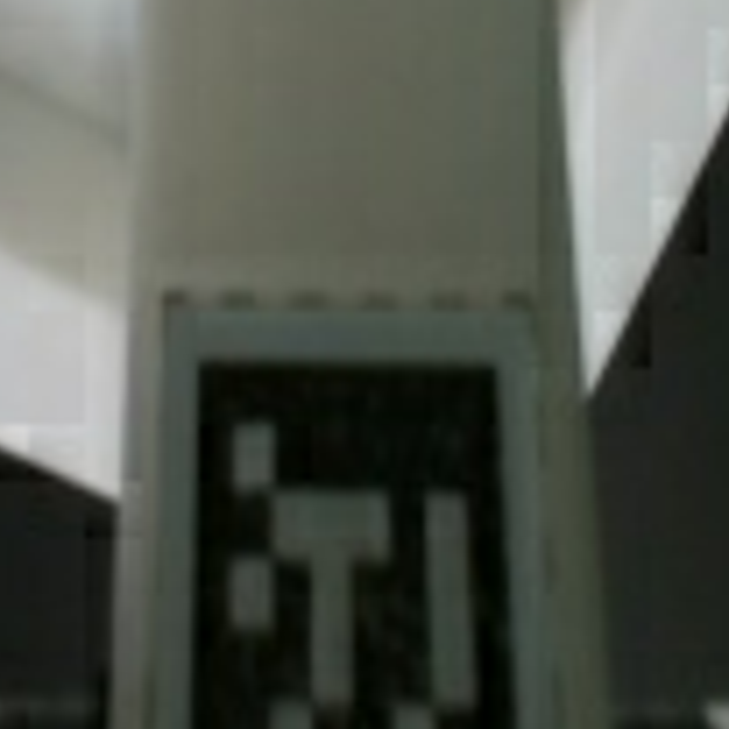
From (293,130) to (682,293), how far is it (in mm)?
176

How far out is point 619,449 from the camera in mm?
250

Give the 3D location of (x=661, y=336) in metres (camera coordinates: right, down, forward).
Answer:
(0.061, -0.004, 0.237)

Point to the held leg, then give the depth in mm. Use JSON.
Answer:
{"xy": [357, 258], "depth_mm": 69}

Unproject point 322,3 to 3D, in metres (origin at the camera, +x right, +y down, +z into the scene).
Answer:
(-0.003, -0.013, 0.072)

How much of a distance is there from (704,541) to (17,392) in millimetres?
155

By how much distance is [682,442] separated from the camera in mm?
251

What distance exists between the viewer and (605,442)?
249 mm

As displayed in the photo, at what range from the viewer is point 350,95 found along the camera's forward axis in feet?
0.233

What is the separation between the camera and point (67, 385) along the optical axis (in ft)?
0.648

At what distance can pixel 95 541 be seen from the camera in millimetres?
258

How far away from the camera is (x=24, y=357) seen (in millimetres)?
194

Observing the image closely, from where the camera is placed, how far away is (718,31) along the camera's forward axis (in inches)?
6.71
